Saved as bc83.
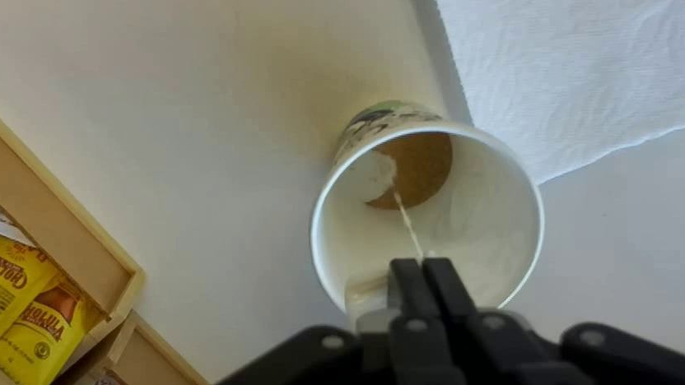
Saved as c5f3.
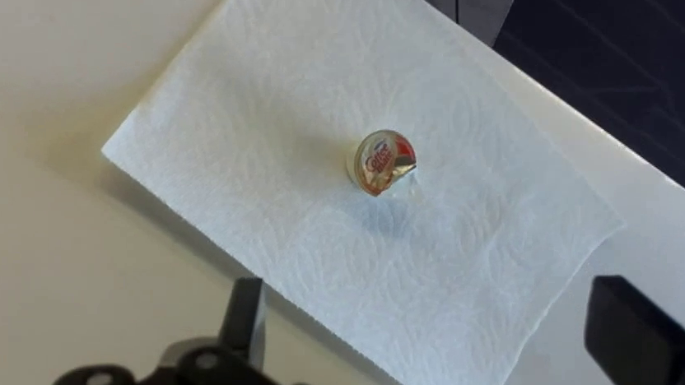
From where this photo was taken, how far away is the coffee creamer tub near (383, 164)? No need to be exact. About 0.32 m
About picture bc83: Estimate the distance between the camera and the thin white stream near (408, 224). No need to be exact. About 0.33 m
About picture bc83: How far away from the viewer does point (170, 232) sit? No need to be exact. About 0.36 m
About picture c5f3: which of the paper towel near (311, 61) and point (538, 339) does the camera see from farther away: Point (538, 339)
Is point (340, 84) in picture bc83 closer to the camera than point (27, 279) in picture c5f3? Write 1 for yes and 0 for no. 0
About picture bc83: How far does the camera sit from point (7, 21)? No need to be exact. About 0.31 m
